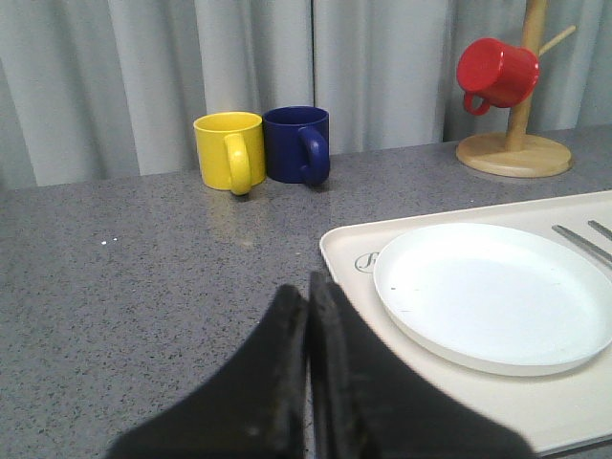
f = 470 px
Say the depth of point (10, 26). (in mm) Looks like 558 mm.
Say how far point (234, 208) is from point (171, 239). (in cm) Straight line: 8.9 cm.
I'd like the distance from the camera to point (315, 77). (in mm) It's 657 mm away.
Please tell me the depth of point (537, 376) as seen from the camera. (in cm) Point (537, 376) sits about 31.7 cm away.
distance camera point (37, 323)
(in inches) Maybe 15.4 in.
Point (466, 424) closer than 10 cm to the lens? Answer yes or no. Yes
